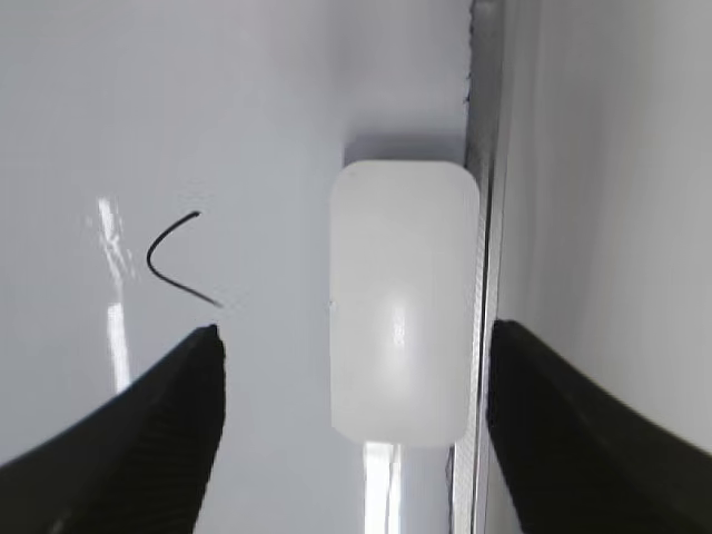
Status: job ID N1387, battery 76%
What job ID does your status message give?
N1387
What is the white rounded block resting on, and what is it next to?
The white rounded block is on a pale, glossy surface, next to a grey strip along its edge.
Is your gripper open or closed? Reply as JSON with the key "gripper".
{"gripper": "open"}
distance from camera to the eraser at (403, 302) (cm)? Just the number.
26.7
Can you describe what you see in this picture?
A white block with rounded corners sits on a shiny pale surface beside a grey edge strip, with a curved black line to its left and two dark gripper fingers at the bottom.
